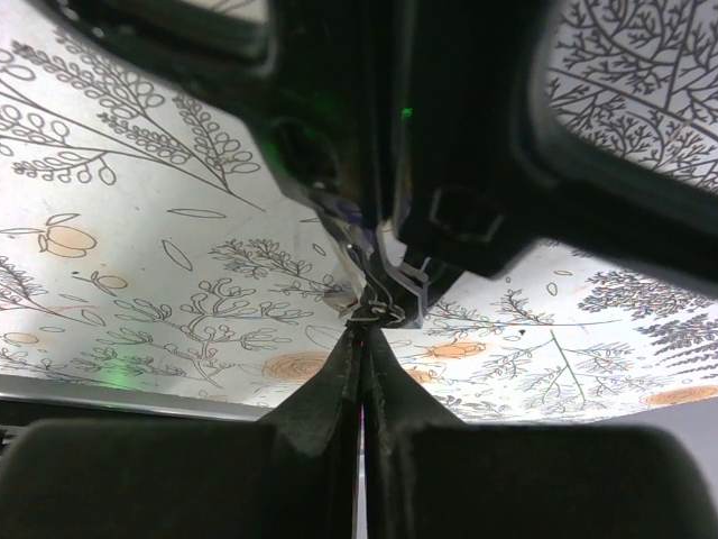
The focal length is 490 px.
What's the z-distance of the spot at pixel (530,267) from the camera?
Around 12.5 cm.
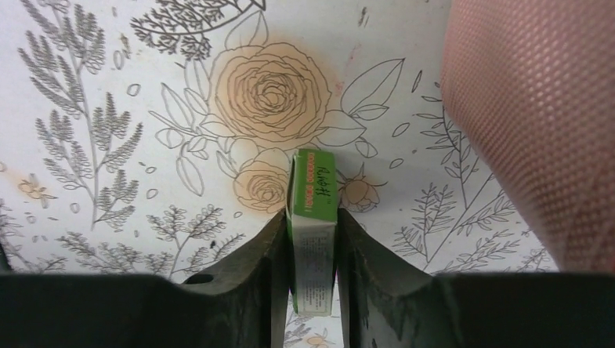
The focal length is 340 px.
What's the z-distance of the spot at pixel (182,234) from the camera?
Around 16.1 cm.
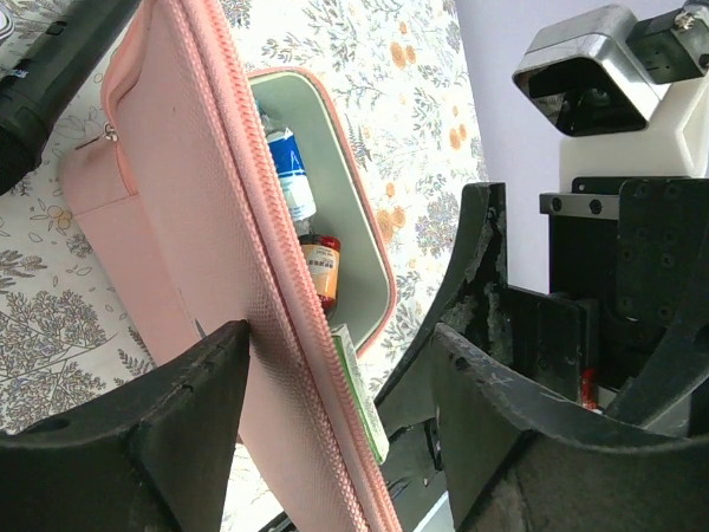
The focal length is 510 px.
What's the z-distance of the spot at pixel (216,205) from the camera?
Around 12.7 cm.
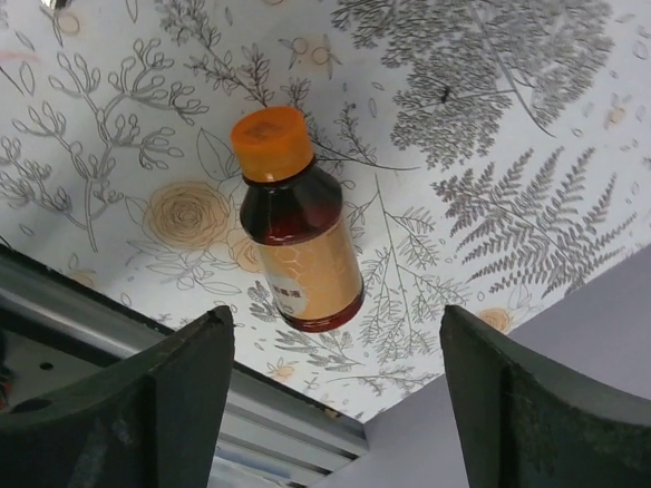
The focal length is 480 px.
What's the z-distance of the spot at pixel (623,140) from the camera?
Around 25.1 cm.
